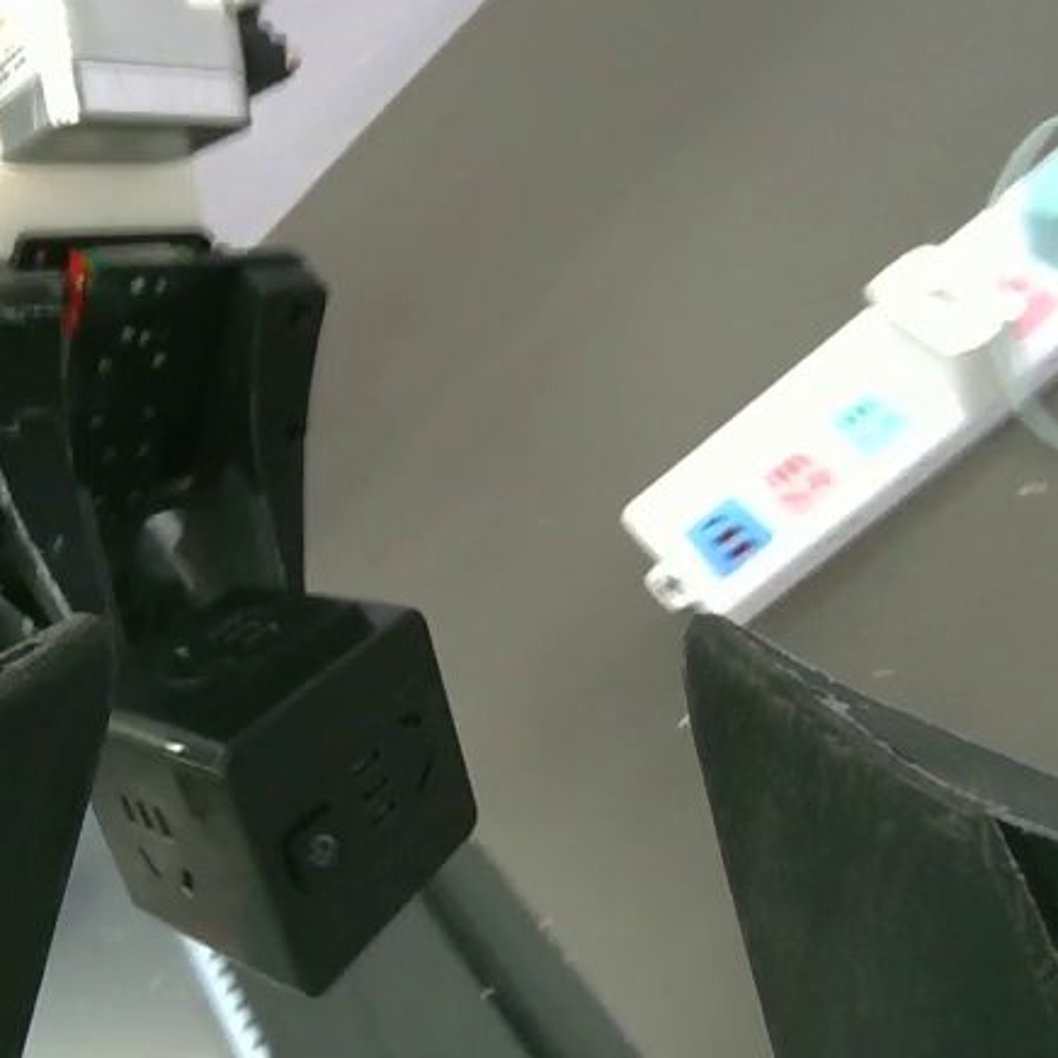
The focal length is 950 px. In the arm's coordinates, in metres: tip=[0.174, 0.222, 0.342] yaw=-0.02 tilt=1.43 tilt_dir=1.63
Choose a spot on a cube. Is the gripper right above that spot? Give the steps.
Cube: at (289, 799)
Where the gripper would land: (779, 906)
Error right in the image ≈ -0.037 m
Error up in the image ≈ -0.016 m (as if seen from straight overhead; perspective puts the point's pixel above the landing spot)
Image right, in the arm's axes = (cos(yaw), sin(yaw)) = (cos(-0.02), sin(-0.02)) = (1.000, -0.020)
Image up, in the arm's axes = (-sin(yaw), cos(yaw)) = (0.020, 1.000)
Move = error right × image right + error up × image up = -0.037 × (1.000, -0.020) + (-0.016) × (0.020, 1.000) = (-0.037, -0.015) m
New position = tip + move = (0.174, 0.222) + (-0.037, -0.015) = (0.137, 0.207) m
Distance to move = √((-0.037)² + (-0.015)²) = 0.040 m
Lined up (within 0.02 m)? 0.040 ≥ 0.02, so no
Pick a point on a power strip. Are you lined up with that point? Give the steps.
Power strip: at (862, 435)
Where the gripper would land: (779, 906)
Error right in the image ≈ 0.079 m
Error up in the image ≈ 0.197 m
Image right, in the arm's axes = (cos(yaw), sin(yaw)) = (cos(-0.02), sin(-0.02)) = (1.000, -0.020)
Image up, in the arm's axes = (-sin(yaw), cos(yaw)) = (0.020, 1.000)
Move = error right × image right + error up × image up = 0.079 × (1.000, -0.020) + 0.197 × (0.020, 1.000) = (0.083, 0.195) m
New position = tip + move = (0.174, 0.222) + (0.083, 0.195) = (0.257, 0.417) m
Distance to move = √(0.083² + 0.195²) = 0.212 m
Lined up (within 0.02 m)? 0.212 ≥ 0.02, so no
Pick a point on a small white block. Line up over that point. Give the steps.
Small white block: at (942, 304)
Where the gripper would land: (779, 906)
Error right in the image ≈ 0.121 m
Error up in the image ≈ 0.213 m
Image right, in the arm's axes = (cos(yaw), sin(yaw)) = (cos(-0.02), sin(-0.02)) = (1.000, -0.020)
Image up, in the arm's axes = (-sin(yaw), cos(yaw)) = (0.020, 1.000)
Move = error right × image right + error up × image up = 0.121 × (1.000, -0.020) + 0.213 × (0.020, 1.000) = (0.125, 0.211) m
New position = tip + move = (0.174, 0.222) + (0.125, 0.211) = (0.299, 0.433) m
Distance to move = √(0.125² + 0.211²) = 0.245 m
Lined up already (within 0.02 m)? 0.245 ≥ 0.02, so no
